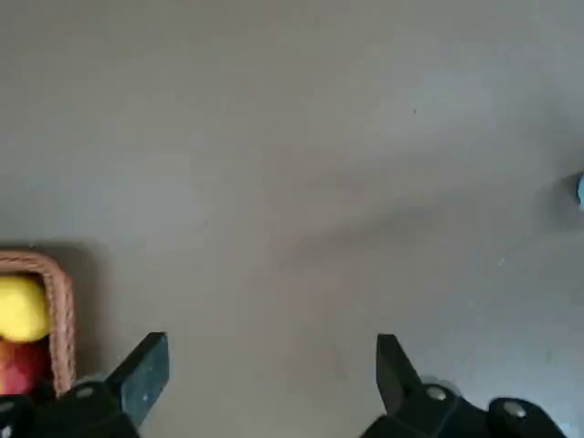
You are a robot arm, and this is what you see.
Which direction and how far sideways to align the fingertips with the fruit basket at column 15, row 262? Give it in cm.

29.6 cm left

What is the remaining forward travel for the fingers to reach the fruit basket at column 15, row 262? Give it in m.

0.217 m

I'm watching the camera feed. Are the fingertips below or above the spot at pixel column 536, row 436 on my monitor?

above

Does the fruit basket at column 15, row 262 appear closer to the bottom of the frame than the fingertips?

no

